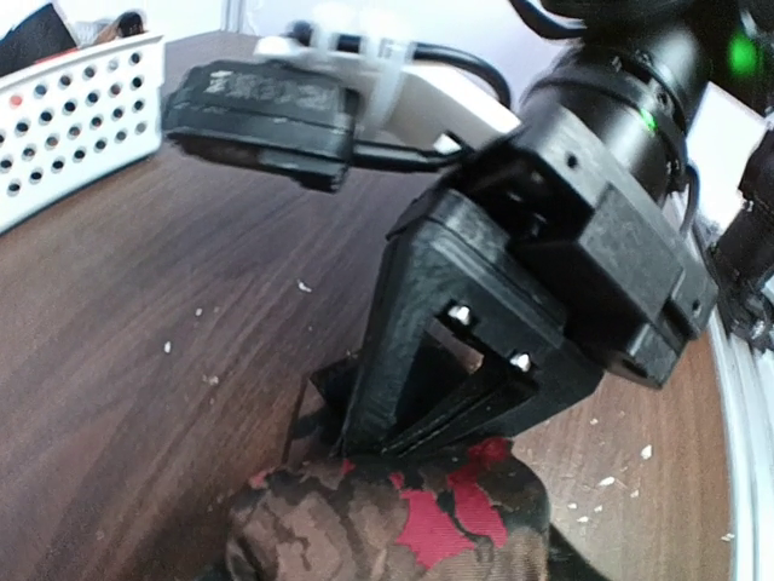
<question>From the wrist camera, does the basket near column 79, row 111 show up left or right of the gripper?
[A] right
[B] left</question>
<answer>B</answer>
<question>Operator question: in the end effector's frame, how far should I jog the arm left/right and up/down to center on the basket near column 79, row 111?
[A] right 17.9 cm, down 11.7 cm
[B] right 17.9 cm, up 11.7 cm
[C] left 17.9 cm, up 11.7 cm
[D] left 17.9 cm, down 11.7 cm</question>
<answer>C</answer>
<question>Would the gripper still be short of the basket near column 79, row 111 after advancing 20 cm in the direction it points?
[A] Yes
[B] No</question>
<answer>B</answer>
